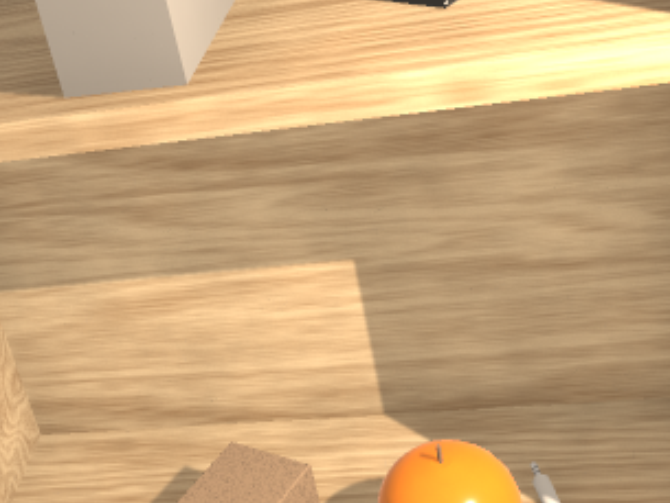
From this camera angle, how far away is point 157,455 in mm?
786

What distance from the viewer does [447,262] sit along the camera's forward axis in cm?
72.1

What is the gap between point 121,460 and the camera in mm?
788

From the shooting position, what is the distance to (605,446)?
731 millimetres

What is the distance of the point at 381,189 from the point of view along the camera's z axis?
699 mm

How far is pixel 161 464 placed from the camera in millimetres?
779

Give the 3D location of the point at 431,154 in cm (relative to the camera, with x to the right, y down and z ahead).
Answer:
(5.2, -5.3, 68.4)

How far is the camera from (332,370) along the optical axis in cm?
77.0

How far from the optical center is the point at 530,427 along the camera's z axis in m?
0.754

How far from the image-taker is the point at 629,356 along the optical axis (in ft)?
2.442
